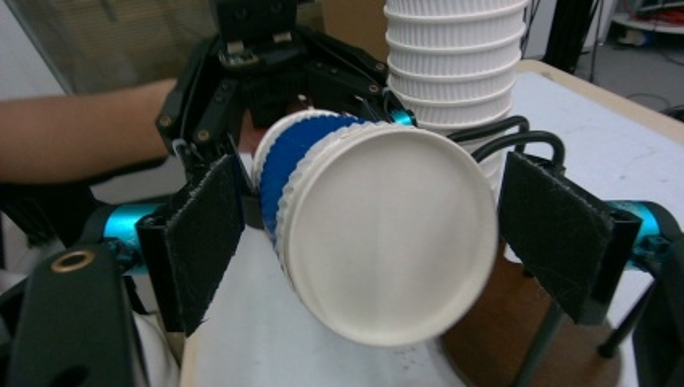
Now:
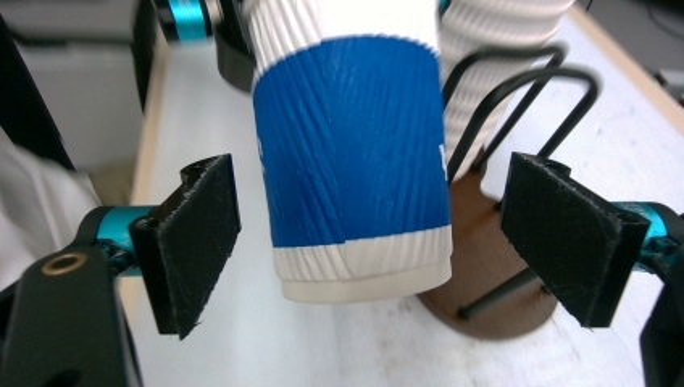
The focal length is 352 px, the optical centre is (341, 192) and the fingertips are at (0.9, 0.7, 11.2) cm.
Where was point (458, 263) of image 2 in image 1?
[500, 338]
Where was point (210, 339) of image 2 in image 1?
out of view
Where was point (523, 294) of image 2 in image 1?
[579, 362]
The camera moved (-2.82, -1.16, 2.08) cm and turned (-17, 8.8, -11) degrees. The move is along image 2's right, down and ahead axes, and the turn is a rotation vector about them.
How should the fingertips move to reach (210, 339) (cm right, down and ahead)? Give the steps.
Same point in image 1: out of view, so can't triangulate
Depth by eye ≈ 20.1 cm
Right of the camera = (x − centre x) × depth / focal length = (210 − 341) × 20.1 / 352 = -7.5 cm
Down from the camera = (y − centre y) × depth / focal length = (339 − 192) × 20.1 / 352 = 8.4 cm
Offset = (right, down, depth) − fingertips = (-7.5, 8.4, 20.1) − (0.9, 0.7, 11.2) = (-8.4, 7.7, 8.9) cm
Between the fingers? no
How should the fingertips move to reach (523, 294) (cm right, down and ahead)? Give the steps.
Same point in image 1: (579, 362)
Lens distortion: small
Corrected for the turn = (579, 362) rotated by (17, -8.8, 11) degrees = (468, 269)
Disparity in x = 468 − 523 = -55 px
Pixels from centre = 468 − 341 = 127 px
Depth = (focal length × move right − pixels from centre × move ahead) / disparity = (352 × (-2.82) − 127 × 2.08) / (-55) = (-992.64 − 264.16) / (-55) = -1256.8 / (-55) = 22.9 cm
Right of the camera = (x − centre x) × depth / focal length = (523 − 341) × 22.9 / 352 = 11.8 cm
Down from the camera = (y − centre y) × depth / focal length = (294 − 192) × 22.9 / 352 = 6.6 cm
Offset = (right, down, depth) − fingertips = (11.8, 6.6, 22.9) − (0.9, 0.7, 11.2) = (10.9, 5.9, 11.7) cm
Between the fingers? no
